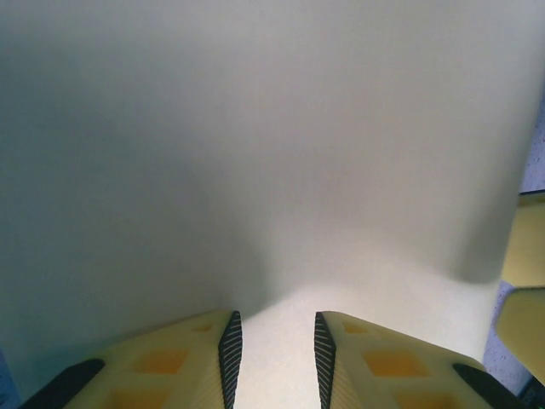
<question>Give me the depth of the spot at pixel (403, 172).</question>
<answer>~0.126 meters.</answer>
<question>How distant is the spot at pixel (106, 135) from the spot at pixel (170, 297)?</question>
<answer>~0.041 meters.</answer>
<question>Please report the distance between the lens and the spot at pixel (293, 121).</question>
<answer>~0.090 meters.</answer>
